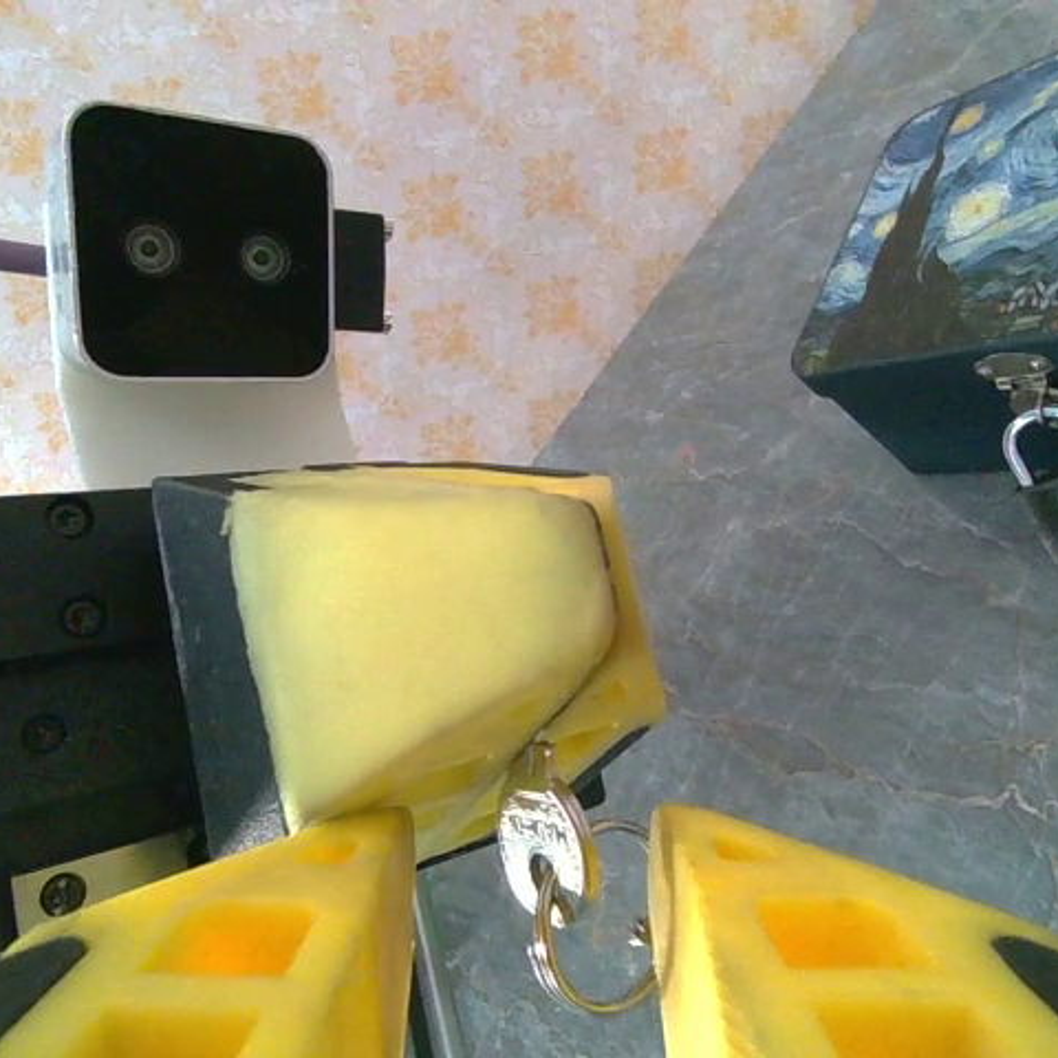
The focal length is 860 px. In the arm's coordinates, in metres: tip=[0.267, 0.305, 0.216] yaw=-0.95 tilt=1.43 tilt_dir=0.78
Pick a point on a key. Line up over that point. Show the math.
Key: at (541, 845)
Spot straight below the gripper: (534, 845)
Offset right in the image ≈ 0.001 m
Offset up in the image ≈ 0.001 m
Image right, in the arm's axes = (cos(yaw), sin(yaw)) = (cos(-0.95), sin(-0.95)) = (0.582, -0.813)
Image up, in the arm's axes = (-sin(yaw), cos(yaw)) = (0.813, 0.582)
Move = offset right × image right + offset up × image up = 0.001 × (0.582, -0.813) + 0.001 × (0.813, 0.582) = (0.001, 0.000) m
Target = tip + move = (0.267, 0.305) + (0.001, 0.000) = (0.268, 0.305) m
Length of the move = √(0.001² + 0.000²) = 0.001 m
Lined up to begin with (within 0.02 m)? 0.001 < 0.02, so yes
